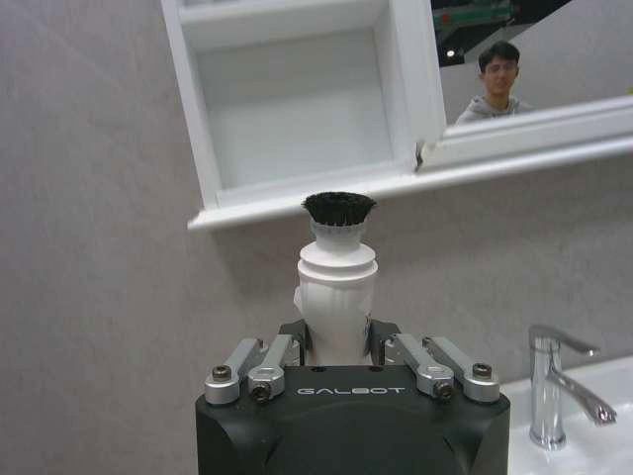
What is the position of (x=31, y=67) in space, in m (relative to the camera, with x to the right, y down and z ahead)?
(-0.400, -0.245, 0.535)

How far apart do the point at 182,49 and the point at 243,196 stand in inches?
7.47

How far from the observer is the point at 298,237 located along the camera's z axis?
1.975 feet

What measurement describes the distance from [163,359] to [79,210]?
25.6cm

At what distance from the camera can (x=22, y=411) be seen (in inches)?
23.10

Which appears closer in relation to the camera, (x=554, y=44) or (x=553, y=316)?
(x=554, y=44)

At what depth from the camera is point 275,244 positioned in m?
0.595

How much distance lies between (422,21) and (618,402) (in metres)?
0.692

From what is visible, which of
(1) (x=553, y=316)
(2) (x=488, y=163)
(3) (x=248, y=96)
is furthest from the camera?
(1) (x=553, y=316)

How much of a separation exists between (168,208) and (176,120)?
0.423 feet

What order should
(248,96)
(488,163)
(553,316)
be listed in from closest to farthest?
(488,163), (248,96), (553,316)

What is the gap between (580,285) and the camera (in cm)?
65.8

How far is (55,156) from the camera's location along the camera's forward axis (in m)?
0.552

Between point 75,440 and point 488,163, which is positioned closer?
point 488,163

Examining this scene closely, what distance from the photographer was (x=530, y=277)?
2.117 feet

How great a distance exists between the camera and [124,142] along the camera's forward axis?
0.560 metres

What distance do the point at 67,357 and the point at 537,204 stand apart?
77.8 centimetres

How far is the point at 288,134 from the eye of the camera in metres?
0.576

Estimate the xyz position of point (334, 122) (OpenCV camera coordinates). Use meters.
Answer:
(0.025, -0.181, 0.581)

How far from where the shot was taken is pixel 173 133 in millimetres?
564

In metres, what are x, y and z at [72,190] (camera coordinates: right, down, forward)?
(-0.357, -0.077, 0.559)

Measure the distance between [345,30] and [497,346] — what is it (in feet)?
1.817

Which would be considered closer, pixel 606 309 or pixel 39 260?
pixel 39 260
